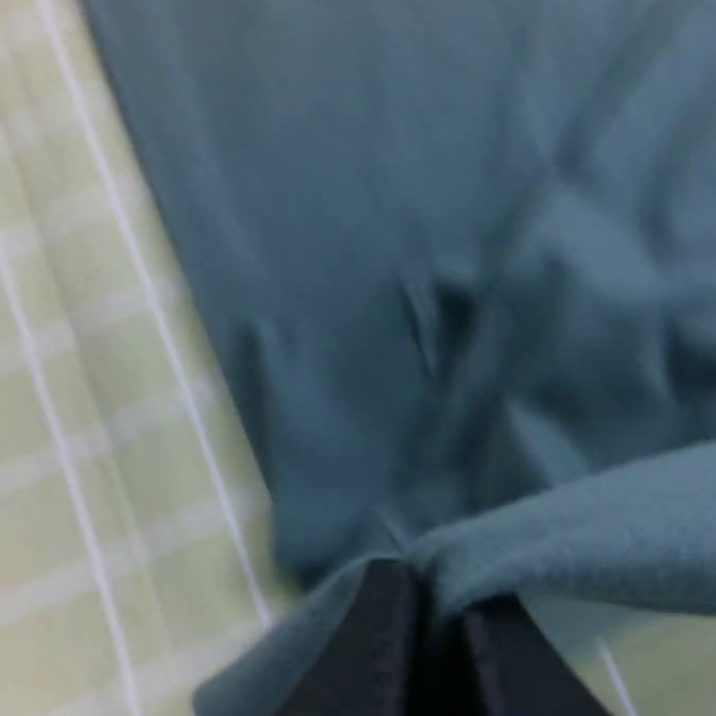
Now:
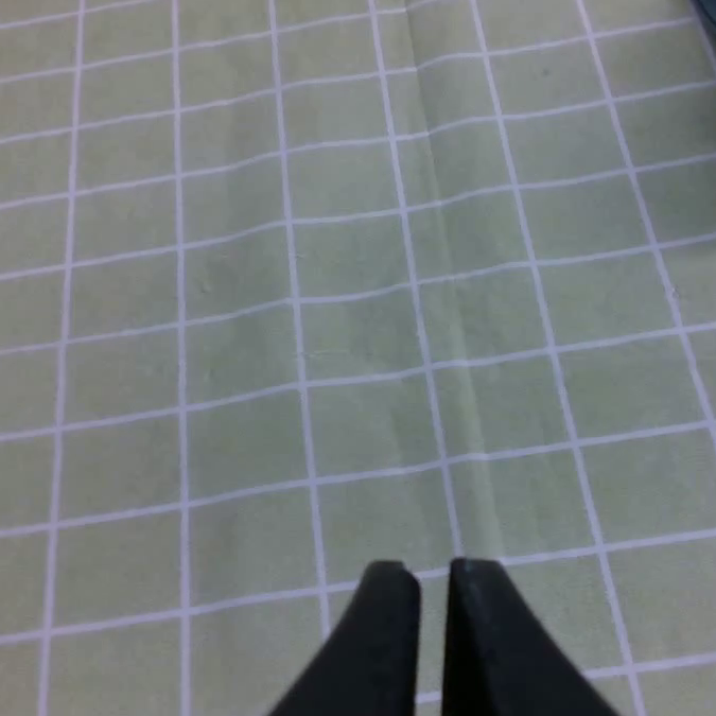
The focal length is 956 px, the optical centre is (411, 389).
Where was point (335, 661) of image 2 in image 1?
on the gripper
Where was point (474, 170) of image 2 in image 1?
[173, 483]
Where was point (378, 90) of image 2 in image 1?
[34, 379]
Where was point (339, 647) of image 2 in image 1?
on the gripper
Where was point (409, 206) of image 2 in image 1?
[103, 553]
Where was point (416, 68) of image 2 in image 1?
[76, 334]
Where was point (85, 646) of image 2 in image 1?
out of view
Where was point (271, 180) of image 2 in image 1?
out of view
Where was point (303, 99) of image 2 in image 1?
out of view
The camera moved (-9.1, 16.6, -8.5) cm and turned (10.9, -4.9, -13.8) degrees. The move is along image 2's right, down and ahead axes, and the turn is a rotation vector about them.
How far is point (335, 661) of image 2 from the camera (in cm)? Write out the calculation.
In image 1: it moves with the camera, so can't triangulate
Estimated depth ≈ 9.0 cm
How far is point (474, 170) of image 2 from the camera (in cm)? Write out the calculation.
In image 1: (173, 483)
Lens distortion: small
With the camera's turn undone = (173, 483) rotated by (-10.9, 4.9, 13.8) degrees = (214, 616)
Disparity in y = 616 − 170 = 446 px
Pixels from centre = 616 − 389 = 227 px
Depth = (focal length × move down − pixels from centre × move ahead) / disparity = (956 × 16.6 − 227 × (-8.5)) / 446 = (15869.6 − (-1929.5)) / 446 = 17799.1 / 446 = 39.9 cm
